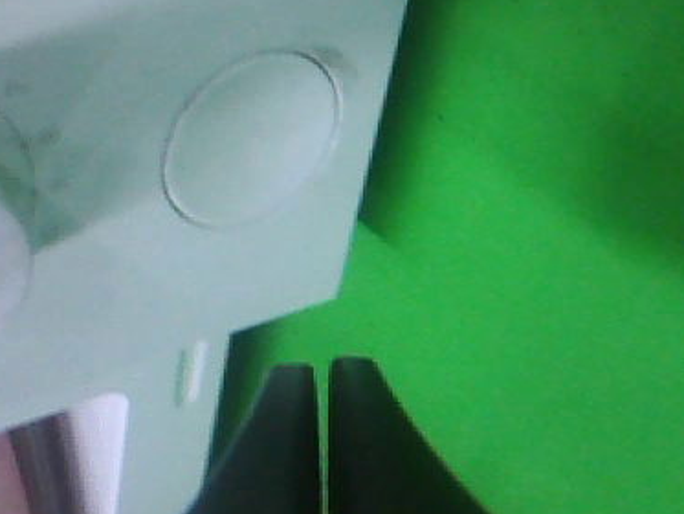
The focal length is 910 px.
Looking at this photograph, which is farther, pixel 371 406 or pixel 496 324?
pixel 496 324

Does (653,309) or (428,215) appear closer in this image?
(653,309)

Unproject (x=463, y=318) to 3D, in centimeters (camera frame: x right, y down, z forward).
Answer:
(2.4, 1.2, 18.7)

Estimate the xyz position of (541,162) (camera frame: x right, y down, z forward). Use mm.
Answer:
(35, -17, 161)

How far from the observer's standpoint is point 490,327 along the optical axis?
0.181 metres

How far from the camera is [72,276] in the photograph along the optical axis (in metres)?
0.144

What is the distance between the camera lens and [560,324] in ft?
0.548

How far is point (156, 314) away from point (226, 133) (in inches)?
1.49

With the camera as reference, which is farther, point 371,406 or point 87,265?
point 87,265

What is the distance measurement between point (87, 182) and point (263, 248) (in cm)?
4.0

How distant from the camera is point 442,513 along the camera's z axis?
0.285 ft

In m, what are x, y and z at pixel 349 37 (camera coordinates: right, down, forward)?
(0.001, -0.035, 0.144)

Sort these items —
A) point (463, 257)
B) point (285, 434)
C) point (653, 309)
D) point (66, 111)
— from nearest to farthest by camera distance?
point (285, 434)
point (66, 111)
point (653, 309)
point (463, 257)

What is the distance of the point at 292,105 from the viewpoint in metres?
0.146

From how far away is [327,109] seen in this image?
0.150 meters

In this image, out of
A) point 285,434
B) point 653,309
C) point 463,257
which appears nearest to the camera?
point 285,434

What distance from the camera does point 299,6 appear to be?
13.5cm

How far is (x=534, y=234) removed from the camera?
0.546 feet

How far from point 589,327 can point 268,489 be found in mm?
90

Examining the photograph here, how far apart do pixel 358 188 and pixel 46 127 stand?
0.062 meters

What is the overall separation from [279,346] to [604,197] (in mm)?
118

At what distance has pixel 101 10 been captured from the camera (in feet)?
0.386

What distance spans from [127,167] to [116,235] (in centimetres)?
1.3
